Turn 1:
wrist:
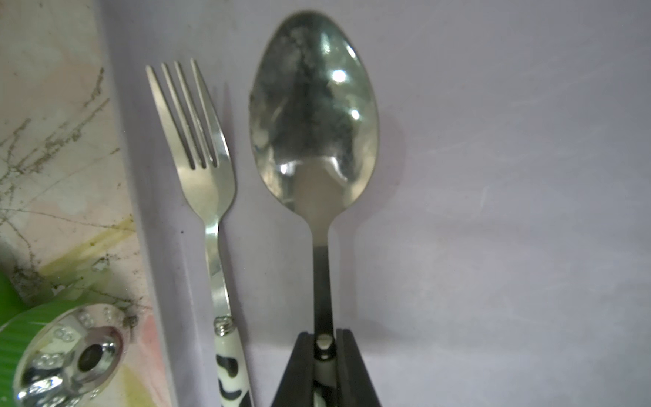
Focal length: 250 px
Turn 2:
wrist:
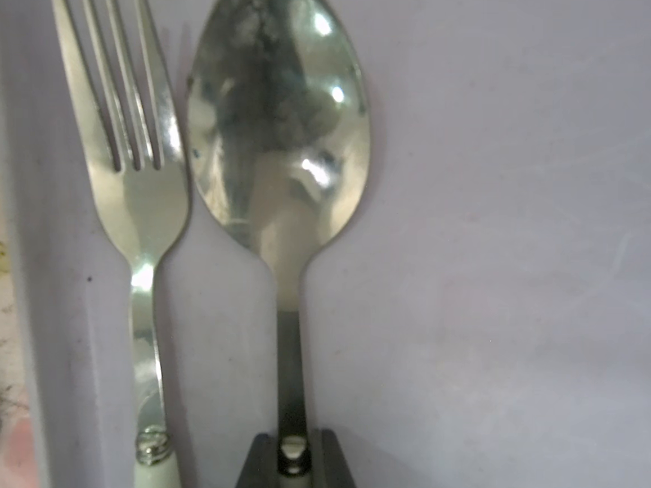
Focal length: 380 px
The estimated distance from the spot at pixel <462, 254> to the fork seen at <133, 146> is 3.1 in.
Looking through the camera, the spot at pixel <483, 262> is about 3.6 in away.
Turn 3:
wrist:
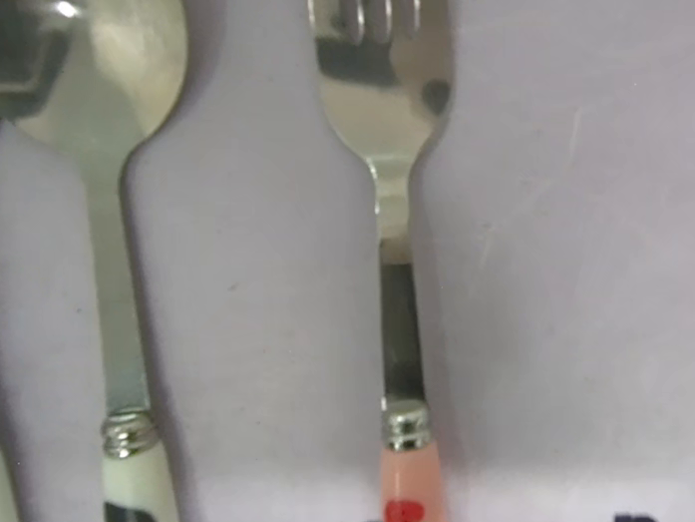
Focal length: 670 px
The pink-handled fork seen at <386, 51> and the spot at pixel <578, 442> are 3.1 in apart.
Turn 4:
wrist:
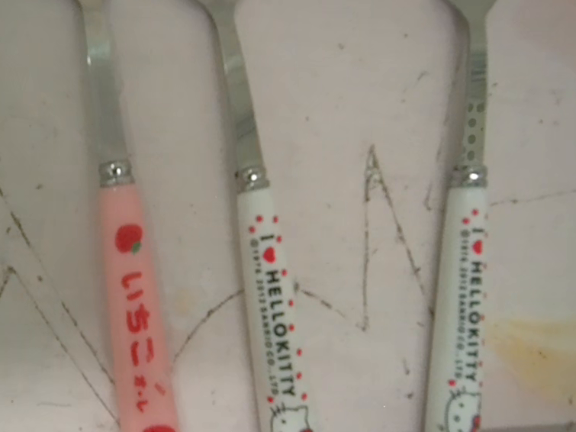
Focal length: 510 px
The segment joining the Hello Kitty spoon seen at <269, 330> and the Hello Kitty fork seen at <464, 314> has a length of 2.3 in.
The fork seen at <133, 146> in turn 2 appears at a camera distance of 3.3 in.
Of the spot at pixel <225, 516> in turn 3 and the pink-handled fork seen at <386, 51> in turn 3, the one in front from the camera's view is the pink-handled fork seen at <386, 51> in turn 3.
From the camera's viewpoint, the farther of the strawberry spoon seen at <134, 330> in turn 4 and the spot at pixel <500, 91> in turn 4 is the spot at pixel <500, 91> in turn 4.
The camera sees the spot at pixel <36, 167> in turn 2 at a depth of 3.3 in.
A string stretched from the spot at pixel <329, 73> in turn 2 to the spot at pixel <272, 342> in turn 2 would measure 2.4 in.
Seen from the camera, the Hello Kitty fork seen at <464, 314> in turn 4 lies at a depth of 6.6 in.
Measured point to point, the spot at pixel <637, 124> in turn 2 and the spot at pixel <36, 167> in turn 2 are 5.3 in apart.
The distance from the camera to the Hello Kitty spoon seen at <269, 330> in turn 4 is 5.6 in.
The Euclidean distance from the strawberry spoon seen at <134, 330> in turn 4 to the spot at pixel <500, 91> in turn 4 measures 5.1 in.
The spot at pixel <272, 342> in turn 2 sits 3.7 in from the camera.
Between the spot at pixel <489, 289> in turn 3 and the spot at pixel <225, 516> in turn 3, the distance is 2.6 in.
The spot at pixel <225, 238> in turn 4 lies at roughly 5.8 in from the camera.
